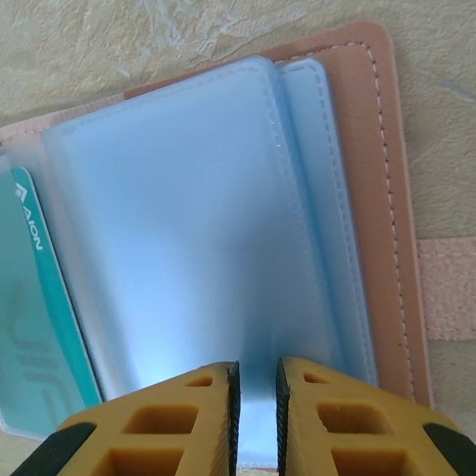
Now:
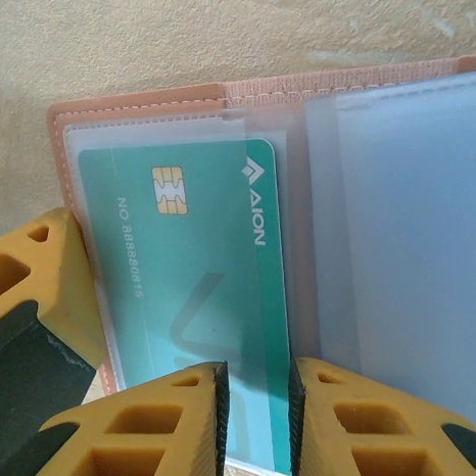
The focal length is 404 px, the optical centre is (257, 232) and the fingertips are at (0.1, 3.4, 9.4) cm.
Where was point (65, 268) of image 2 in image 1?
out of view
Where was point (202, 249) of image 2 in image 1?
[9, 261]
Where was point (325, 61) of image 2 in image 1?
[64, 104]
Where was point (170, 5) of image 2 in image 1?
out of view
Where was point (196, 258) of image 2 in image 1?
[7, 269]
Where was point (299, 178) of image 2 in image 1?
[55, 193]
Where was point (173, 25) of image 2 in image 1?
out of view
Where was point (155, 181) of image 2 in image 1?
out of view
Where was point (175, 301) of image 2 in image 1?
[4, 307]
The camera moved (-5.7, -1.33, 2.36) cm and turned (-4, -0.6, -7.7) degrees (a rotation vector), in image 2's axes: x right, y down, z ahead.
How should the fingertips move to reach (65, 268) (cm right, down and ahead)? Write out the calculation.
In image 1: out of view, so can't triangulate
Estimated depth: about 9.3 cm
Right of the camera = (x - centre x) * depth / focal length = (65 - 257) * 9.3 / 404 = -4.4 cm
Down from the camera = (y - centre y) * depth / focal length = (268 - 232) * 9.3 / 404 = 0.8 cm
From the fingertips = (right, down, depth) - fingertips = (-4.4, 0.8, 9.3) - (0.1, 3.4, 9.4) = (-4.5, -2.6, -0.1) cm
Between the fingers? no
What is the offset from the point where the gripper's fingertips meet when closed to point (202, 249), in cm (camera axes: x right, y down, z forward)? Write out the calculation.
In image 1: (9, 261)
Lens distortion: small
Without the rotation = (9, 261) rotated by (4, 0.6, 7.7) degrees = (15, 200)
Shift in x = 15 - 202 = -187 px
Pixels from centre = 15 - 257 = -242 px
Depth = (focal length * move right - pixels from centre * move ahead) / shift = (404 * (-5.7) - (-242) * 2.36) / (-187) = (-2302.8 - (-571.12)) / (-187) = -1731.68 / (-187) = 9.3 cm
Right of the camera = (x - centre x) * depth / focal length = (202 - 257) * 9.3 / 404 = -1.3 cm
Down from the camera = (y - centre y) * depth / focal length = (249 - 232) * 9.3 / 404 = 0.4 cm
From the fingertips = (right, down, depth) - fingertips = (-1.3, 0.4, 9.3) - (0.1, 3.4, 9.4) = (-1.4, -3.0, -0.1) cm
Between the fingers? no
